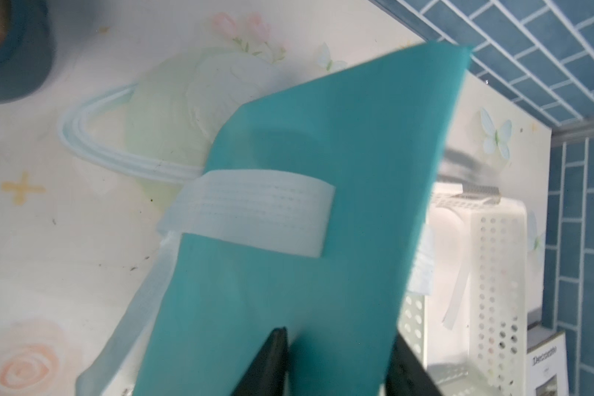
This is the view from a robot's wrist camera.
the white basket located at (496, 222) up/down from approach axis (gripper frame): 0.131 m down
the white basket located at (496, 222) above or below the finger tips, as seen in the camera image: Above
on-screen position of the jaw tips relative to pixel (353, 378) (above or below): Above
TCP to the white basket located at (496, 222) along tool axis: 0.264 m
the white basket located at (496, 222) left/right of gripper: Right
